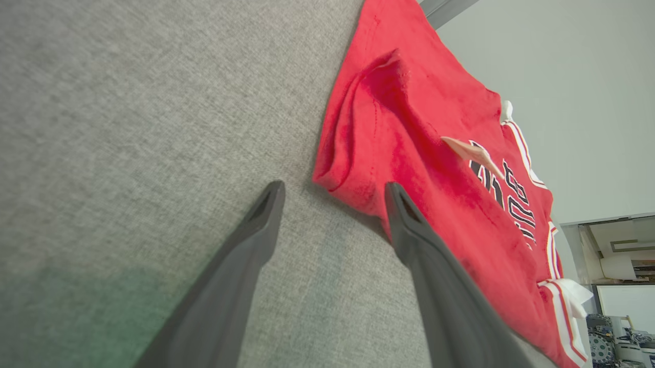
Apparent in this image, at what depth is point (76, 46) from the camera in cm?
7.5

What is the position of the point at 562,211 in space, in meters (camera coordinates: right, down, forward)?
(0.879, 0.133, 0.904)

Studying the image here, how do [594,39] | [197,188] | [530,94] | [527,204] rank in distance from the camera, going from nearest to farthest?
[197,188] < [527,204] < [594,39] < [530,94]

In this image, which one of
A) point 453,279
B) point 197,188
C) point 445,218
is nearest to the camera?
point 453,279

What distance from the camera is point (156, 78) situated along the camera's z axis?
88mm

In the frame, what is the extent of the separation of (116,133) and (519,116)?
861mm

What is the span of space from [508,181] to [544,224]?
0.11 m

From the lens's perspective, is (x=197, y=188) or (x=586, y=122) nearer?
(x=197, y=188)

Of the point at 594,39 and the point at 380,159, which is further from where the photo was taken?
the point at 594,39

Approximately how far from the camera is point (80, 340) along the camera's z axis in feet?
0.21

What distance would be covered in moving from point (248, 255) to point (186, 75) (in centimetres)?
7.2

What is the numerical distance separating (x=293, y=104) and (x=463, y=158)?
0.13 m

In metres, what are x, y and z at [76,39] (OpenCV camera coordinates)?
(-0.081, -0.044, 0.076)

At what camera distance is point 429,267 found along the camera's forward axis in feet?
0.23

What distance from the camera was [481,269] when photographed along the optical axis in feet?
0.56

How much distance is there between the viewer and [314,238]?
11.2cm

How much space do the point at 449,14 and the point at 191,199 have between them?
67.9 cm

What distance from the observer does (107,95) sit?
78 millimetres

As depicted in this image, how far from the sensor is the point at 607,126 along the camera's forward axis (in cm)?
61.9

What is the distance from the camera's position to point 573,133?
0.66 m

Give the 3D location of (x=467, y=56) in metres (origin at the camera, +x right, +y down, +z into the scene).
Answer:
(0.346, -0.295, 0.609)

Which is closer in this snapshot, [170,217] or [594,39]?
[170,217]
